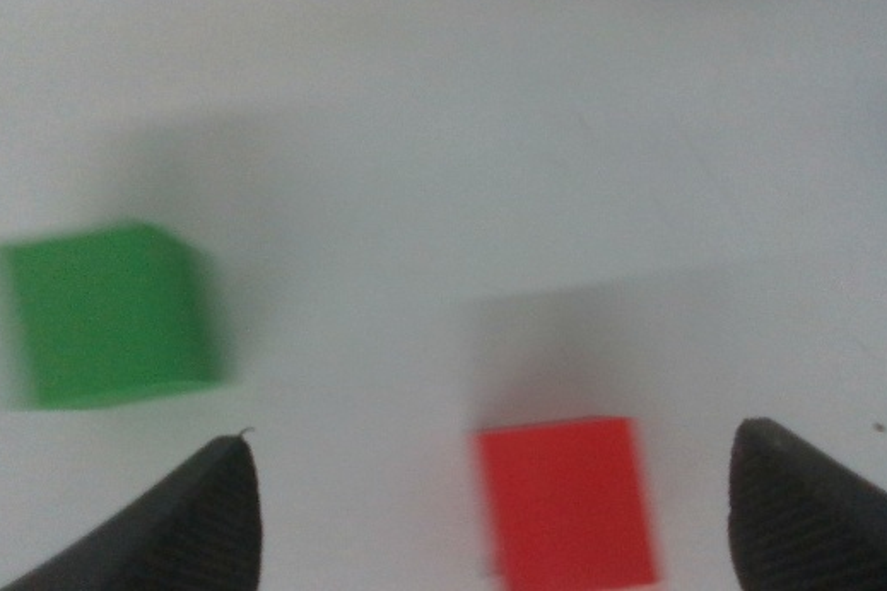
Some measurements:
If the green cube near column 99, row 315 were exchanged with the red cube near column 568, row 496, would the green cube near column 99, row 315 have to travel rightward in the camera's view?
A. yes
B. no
A
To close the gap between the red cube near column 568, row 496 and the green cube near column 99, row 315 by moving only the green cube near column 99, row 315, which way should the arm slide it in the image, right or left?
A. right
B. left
A
